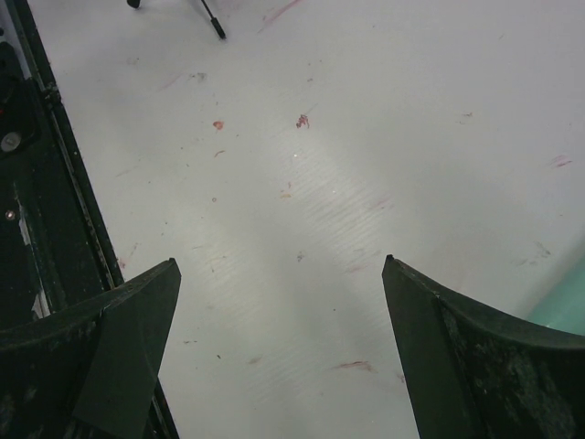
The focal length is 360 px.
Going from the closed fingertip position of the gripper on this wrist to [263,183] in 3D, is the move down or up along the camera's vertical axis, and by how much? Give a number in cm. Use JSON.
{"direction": "up", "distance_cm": 5.7}

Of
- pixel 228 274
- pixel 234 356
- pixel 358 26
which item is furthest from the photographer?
pixel 358 26

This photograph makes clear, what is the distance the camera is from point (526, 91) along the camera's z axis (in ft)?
1.038

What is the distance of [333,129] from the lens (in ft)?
1.149

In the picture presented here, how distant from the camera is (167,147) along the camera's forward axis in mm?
391

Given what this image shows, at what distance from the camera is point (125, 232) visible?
36.9 centimetres

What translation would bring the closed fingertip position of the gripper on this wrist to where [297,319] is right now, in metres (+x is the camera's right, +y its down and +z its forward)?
(0.008, 0.063, 0.152)

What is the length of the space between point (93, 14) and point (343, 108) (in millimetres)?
403

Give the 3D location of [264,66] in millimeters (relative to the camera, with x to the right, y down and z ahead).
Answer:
(-34, -172, 396)

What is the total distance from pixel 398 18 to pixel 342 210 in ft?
0.724

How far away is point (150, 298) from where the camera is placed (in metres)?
0.119

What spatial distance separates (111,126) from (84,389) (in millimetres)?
408

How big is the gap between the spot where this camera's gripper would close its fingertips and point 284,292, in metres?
0.167

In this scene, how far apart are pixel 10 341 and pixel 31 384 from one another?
11mm

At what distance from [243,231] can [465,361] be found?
0.899 ft

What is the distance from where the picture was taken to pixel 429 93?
1.110 ft

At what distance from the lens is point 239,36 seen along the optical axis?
419 mm

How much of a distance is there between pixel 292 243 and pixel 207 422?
16.4 cm

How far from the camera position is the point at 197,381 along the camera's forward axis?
0.304 meters

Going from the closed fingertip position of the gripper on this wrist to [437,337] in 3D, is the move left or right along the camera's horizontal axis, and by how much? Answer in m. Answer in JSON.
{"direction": "right", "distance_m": 0.044}

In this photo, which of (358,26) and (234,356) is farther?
(358,26)

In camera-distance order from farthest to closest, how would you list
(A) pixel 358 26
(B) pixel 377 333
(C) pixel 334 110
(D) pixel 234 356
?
(A) pixel 358 26 → (C) pixel 334 110 → (D) pixel 234 356 → (B) pixel 377 333

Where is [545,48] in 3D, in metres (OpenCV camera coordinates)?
(0.229, -0.158, 0.325)

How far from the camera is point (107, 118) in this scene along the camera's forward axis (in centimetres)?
42.8

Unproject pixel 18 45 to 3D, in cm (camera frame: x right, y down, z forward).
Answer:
(-40.5, -25.8, 52.0)

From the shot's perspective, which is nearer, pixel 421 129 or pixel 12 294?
pixel 421 129
